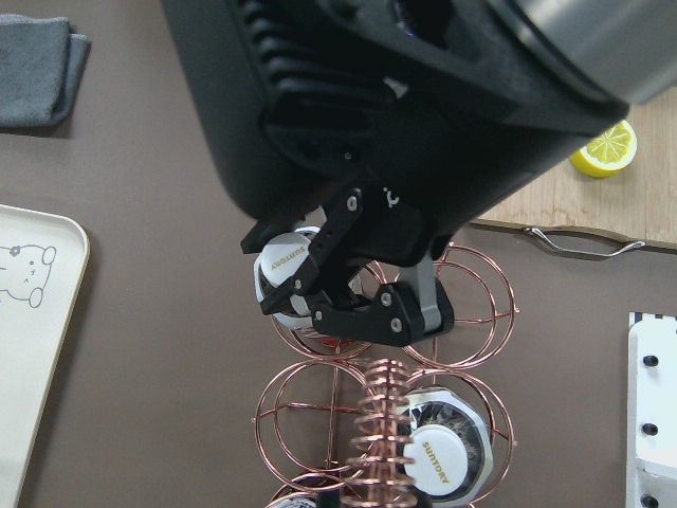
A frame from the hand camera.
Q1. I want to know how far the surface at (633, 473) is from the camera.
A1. 43.9 cm

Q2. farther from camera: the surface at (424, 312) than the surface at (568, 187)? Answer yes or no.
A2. no

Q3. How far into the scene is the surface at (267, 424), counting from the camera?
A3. 44.7 cm

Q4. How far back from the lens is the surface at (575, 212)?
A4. 48.4 cm

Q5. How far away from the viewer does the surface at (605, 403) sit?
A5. 45.8 cm

